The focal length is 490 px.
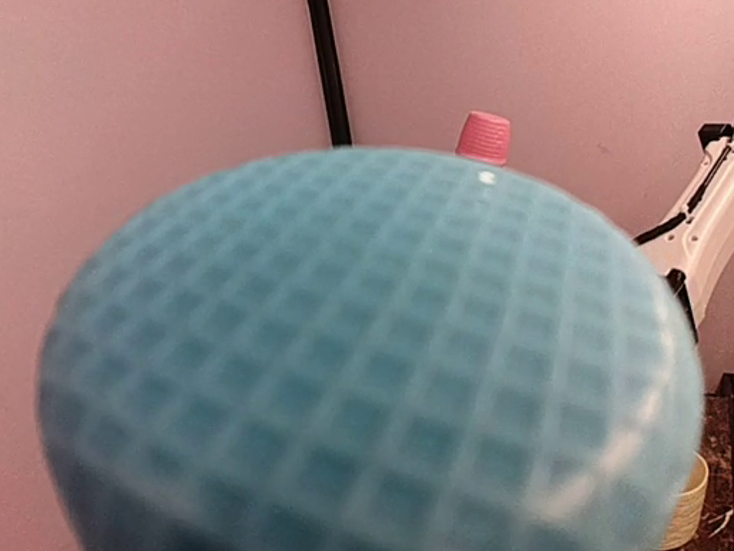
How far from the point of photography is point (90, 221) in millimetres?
554

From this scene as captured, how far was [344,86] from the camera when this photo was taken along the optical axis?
0.949 m

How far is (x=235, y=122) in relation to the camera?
2.462 ft

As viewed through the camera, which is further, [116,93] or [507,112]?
[507,112]

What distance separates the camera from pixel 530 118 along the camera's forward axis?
2.526 feet

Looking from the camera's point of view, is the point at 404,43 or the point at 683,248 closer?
the point at 683,248

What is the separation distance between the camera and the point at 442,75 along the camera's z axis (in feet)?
2.718

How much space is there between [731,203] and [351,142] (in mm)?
783

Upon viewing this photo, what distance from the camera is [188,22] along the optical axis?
651 millimetres

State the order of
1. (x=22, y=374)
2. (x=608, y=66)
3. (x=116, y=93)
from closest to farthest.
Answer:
(x=22, y=374)
(x=116, y=93)
(x=608, y=66)

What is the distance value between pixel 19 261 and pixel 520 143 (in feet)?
2.530

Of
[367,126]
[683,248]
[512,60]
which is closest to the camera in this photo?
[683,248]

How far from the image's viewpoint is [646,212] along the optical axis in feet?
2.332

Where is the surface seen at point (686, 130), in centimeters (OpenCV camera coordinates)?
(49.8, -22.4, 63.2)

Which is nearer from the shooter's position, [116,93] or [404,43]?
[116,93]

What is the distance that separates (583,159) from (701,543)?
0.595m

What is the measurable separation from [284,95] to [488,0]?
15.82 inches

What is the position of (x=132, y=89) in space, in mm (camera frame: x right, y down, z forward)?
(-320, -256, 587)

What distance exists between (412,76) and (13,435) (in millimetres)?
859

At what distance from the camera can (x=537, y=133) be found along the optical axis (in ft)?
2.538

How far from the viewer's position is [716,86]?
581 mm

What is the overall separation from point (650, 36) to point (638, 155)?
19.3 cm

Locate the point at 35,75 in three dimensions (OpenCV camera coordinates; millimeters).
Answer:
(-400, -244, 465)
